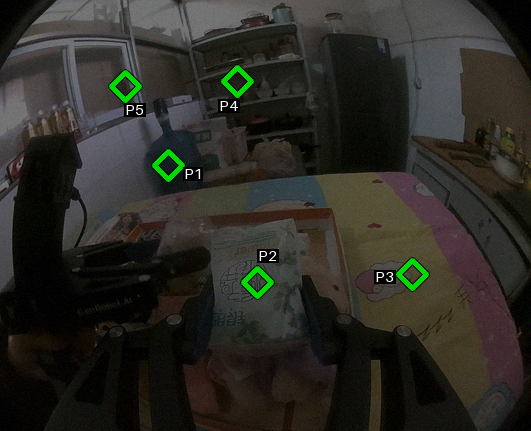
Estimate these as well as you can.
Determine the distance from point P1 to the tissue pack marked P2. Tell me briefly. ~41.1 in
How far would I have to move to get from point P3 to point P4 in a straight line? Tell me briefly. Around 85.8 in, point to point.
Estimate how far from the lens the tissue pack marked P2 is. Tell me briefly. Somewhere near 3.9 in.
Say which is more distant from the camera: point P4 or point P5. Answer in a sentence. Point P4 is deeper.
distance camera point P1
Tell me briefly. Depth: 37.6 in.
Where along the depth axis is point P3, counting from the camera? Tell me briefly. About 6.5 in from the camera.
